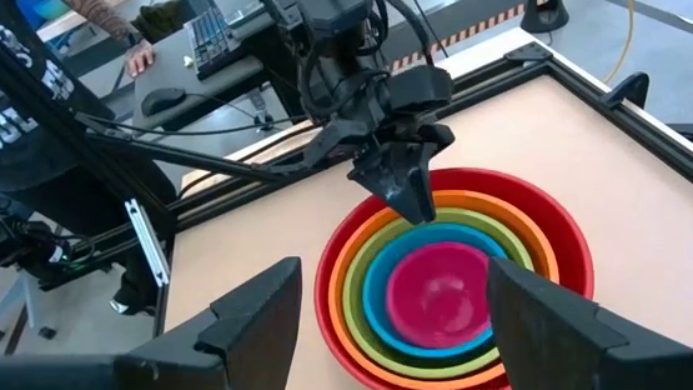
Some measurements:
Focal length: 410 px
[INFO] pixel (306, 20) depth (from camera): 0.373 m
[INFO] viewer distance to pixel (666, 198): 0.483 m
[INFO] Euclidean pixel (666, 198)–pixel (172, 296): 0.718 m
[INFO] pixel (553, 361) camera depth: 0.071 m
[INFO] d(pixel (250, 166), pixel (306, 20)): 0.393 m
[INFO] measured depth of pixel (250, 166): 0.725 m
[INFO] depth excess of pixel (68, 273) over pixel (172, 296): 0.124 m
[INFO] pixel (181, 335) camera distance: 0.066 m
